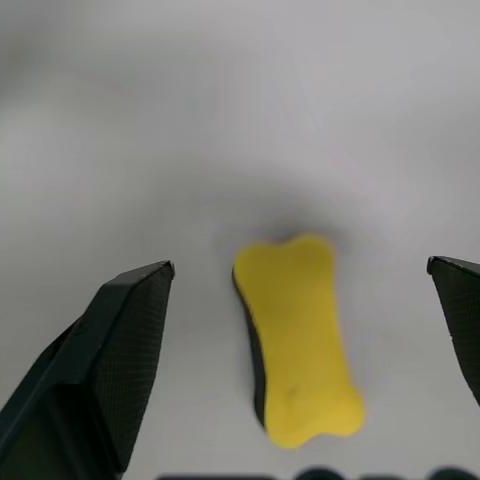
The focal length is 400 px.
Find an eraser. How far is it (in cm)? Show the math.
Position in the image: (294, 335)
Edges: (277, 243), (315, 436)
Size in the image = √((315 − 277)² + (436 − 243)²) = 197 px
Real size ≈ 7.1 cm
Depth = focal length × real size ÷ size in the image = 400 × 7.1 ÷ 197 = 14.4 cm
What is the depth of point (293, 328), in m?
0.143
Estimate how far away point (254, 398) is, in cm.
14.8
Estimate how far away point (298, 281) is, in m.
0.144
